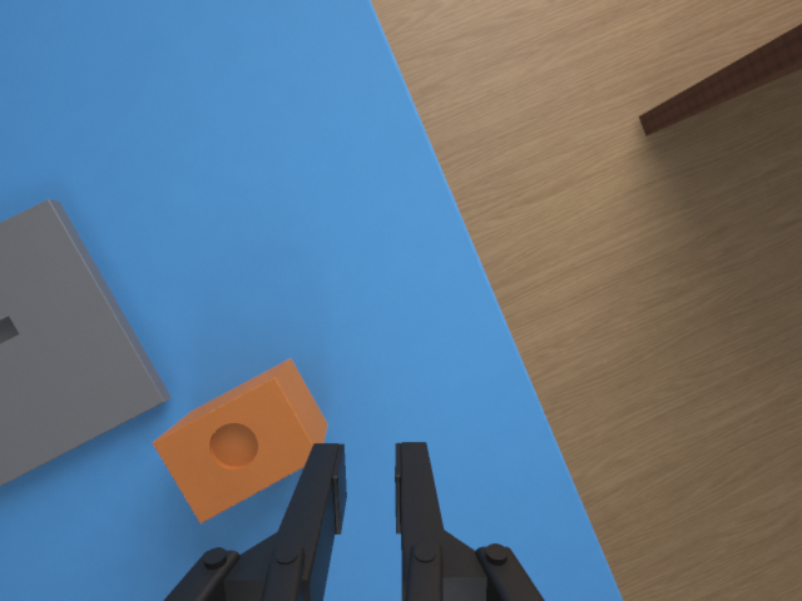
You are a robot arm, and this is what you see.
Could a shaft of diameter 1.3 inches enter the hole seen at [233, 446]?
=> No
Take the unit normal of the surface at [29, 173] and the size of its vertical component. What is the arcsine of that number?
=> 90 deg
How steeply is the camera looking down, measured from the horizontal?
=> 84 deg
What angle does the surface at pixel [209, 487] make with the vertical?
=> 90 deg
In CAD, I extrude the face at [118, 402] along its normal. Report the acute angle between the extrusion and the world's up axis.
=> 0 deg
